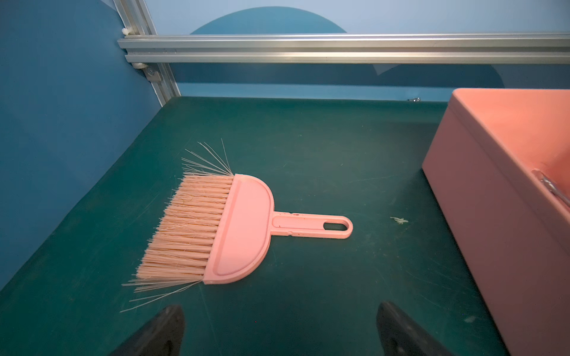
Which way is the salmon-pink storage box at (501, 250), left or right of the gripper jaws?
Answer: For the salmon-pink storage box at (501, 250), it's right.
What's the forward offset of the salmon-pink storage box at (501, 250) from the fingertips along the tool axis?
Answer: About 43 millimeters along the axis.
